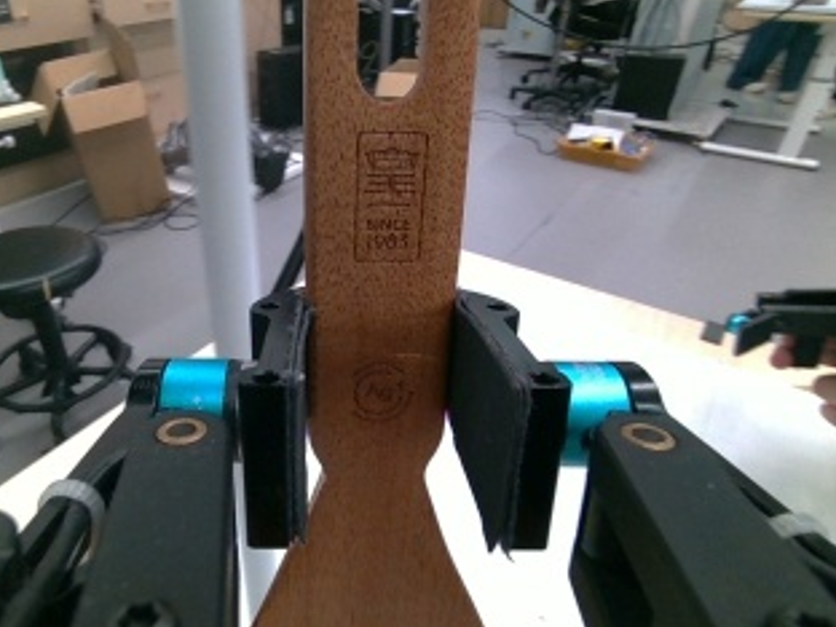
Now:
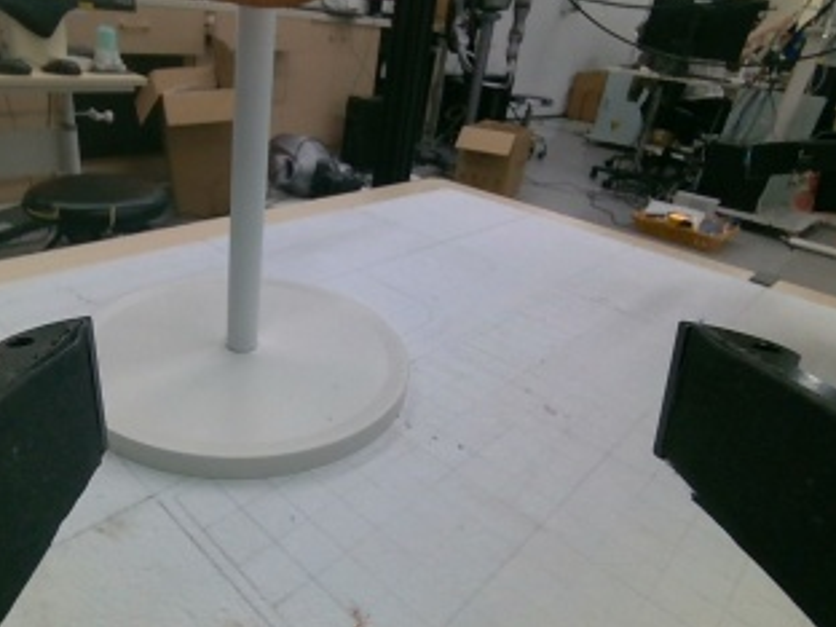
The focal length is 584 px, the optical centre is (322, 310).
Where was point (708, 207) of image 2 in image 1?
[626, 123]
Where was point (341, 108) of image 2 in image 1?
[251, 64]
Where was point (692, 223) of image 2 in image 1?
[613, 144]
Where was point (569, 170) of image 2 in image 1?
[488, 94]
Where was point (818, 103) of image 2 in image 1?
[715, 3]
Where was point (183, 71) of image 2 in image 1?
[76, 59]
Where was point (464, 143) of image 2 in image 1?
[384, 91]
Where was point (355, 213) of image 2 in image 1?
hidden
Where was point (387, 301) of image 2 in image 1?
hidden
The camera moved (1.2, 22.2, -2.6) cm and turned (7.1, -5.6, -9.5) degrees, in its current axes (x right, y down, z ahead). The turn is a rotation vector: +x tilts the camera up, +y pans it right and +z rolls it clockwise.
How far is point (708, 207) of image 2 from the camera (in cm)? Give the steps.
In image 1: (626, 123)
Lens distortion: small
With the camera's turn undone = (626, 123) rotated by (-7.1, 5.6, 9.5) degrees = (715, 250)
Disparity in y = 250 - 207 = 43 px
Pixels from centre = 250 - 310 = -60 px
Depth = (focal length · move down - pixels from centre · move ahead) / disparity = (584 · 22.2 - (-60) · (-2.6)) / 43 = (12964.8 - 156) / 43 = 12808.8 / 43 = 297.9 cm
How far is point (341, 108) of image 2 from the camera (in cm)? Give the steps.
In image 1: (251, 64)
Lens distortion: small
With the camera's turn undone = (251, 64) rotated by (-7.1, 5.6, 9.5) degrees = (344, 143)
Disparity in y = 143 - 108 = 35 px
Pixels from centre = 143 - 310 = -167 px
Depth = (focal length · move down - pixels from centre · move ahead) / disparity = (584 · 22.2 - (-167) · (-2.6)) / 35 = (12964.8 - 434.2) / 35 = 12530.6 / 35 = 358.0 cm
